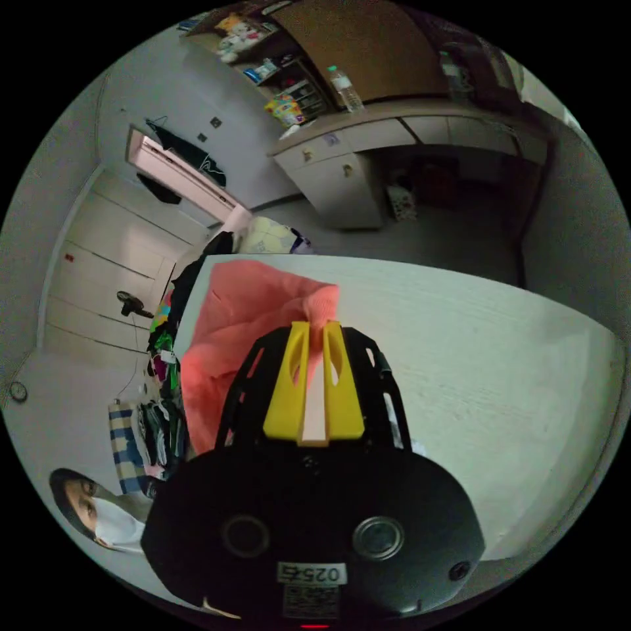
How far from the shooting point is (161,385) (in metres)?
1.153

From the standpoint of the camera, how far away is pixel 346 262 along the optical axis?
1.097 feet

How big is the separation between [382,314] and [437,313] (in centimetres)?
8.4

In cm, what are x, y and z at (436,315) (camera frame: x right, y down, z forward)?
(17.1, -0.9, 23.6)

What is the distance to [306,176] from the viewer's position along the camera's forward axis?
35.38 inches

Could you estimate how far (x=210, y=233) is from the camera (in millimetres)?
3129

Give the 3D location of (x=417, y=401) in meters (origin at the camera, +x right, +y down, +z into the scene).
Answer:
(0.138, 0.111, 0.220)

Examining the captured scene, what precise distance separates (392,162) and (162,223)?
364.0 cm

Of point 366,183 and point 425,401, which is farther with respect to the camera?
point 366,183

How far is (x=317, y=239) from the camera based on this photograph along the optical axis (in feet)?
4.905

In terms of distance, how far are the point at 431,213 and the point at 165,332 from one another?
2296 mm

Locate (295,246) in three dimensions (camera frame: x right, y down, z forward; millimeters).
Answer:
(-131, -438, 1030)

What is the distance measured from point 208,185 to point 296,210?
1.948 metres

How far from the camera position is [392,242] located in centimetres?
113.8

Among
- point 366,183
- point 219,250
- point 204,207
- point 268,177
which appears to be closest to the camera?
point 366,183

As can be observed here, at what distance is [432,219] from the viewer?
102.4 centimetres

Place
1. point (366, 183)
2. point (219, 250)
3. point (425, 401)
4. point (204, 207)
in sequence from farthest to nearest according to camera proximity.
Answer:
point (204, 207)
point (219, 250)
point (366, 183)
point (425, 401)

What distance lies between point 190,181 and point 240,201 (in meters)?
1.129

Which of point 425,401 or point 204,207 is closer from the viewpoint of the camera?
point 425,401

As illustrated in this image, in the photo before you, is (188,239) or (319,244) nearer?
(319,244)

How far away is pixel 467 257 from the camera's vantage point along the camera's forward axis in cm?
86.4

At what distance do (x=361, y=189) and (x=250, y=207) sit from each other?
195.1 centimetres

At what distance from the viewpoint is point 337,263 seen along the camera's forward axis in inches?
13.57
